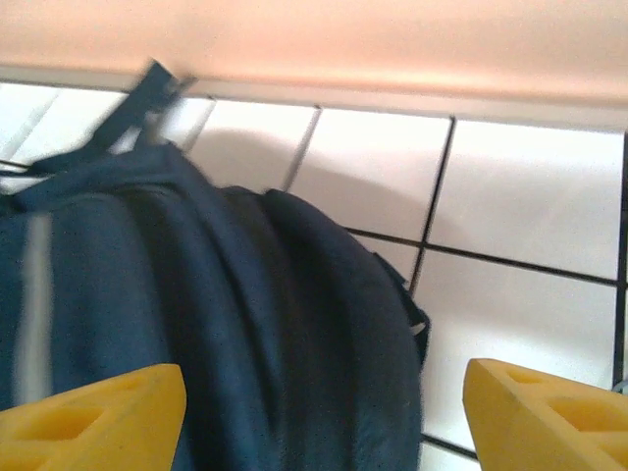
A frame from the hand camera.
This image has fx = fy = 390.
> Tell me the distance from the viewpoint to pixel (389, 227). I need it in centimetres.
About 24.0cm
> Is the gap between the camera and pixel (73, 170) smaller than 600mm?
Yes
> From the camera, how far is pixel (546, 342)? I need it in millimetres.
About 191mm
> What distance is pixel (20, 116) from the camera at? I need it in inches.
About 15.7in
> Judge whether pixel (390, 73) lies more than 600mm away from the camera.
No
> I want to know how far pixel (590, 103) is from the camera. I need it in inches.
About 9.4in
